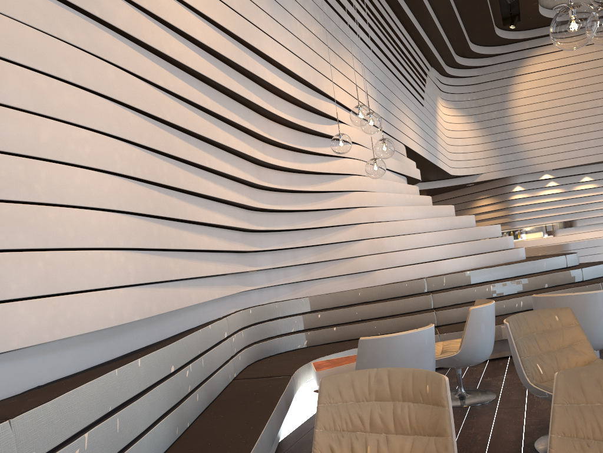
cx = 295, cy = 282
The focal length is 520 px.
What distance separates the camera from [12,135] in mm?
1941

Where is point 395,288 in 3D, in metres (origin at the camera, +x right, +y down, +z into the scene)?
(1.14, 0.07, 5.90)

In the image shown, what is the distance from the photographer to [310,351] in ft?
17.3

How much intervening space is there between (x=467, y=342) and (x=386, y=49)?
5397mm

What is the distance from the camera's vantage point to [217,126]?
360cm

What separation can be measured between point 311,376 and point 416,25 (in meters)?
7.51

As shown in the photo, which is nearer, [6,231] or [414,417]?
[6,231]

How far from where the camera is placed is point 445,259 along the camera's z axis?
21.5ft

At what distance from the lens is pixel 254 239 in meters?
4.82

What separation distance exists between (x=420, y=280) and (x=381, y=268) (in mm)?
500

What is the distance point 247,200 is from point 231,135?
659 millimetres

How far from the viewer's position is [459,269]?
251 inches

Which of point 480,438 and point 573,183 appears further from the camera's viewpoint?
point 573,183

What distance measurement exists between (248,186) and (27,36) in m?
2.43

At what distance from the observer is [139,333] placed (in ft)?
9.53

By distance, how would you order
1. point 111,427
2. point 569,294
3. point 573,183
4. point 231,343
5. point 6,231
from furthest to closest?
point 573,183 → point 231,343 → point 569,294 → point 111,427 → point 6,231

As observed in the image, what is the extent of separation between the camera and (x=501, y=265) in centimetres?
645

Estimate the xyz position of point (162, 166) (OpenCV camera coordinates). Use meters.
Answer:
(-0.75, -0.66, 2.95)

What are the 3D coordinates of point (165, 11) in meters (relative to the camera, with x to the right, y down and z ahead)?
(-0.73, -1.52, 2.92)

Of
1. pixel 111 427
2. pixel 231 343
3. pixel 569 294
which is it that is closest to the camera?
pixel 111 427

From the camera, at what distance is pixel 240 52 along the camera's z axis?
12.1ft

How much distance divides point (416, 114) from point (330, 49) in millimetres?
4195

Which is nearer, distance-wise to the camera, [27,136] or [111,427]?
[27,136]
